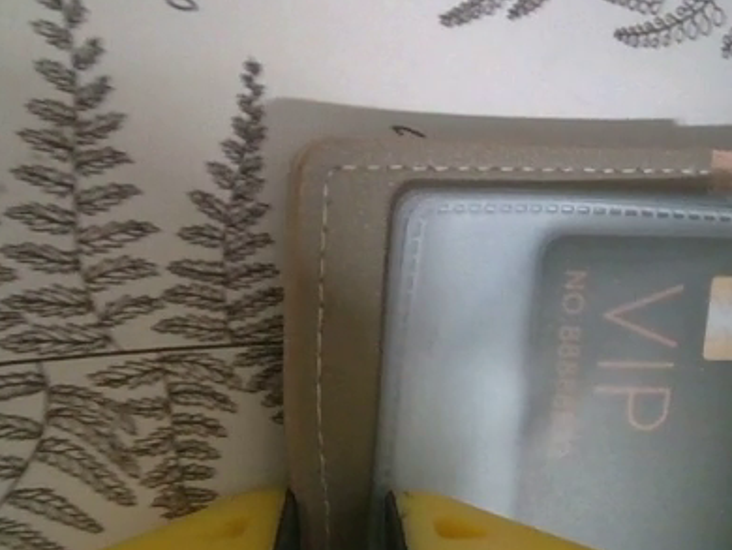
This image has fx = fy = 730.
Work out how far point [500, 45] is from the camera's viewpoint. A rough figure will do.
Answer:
92mm.
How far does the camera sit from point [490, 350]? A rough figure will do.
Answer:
91mm.
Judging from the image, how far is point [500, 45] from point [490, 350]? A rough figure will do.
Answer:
38mm.
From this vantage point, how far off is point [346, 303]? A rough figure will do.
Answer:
88mm.
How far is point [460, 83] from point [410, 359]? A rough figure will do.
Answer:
35mm.
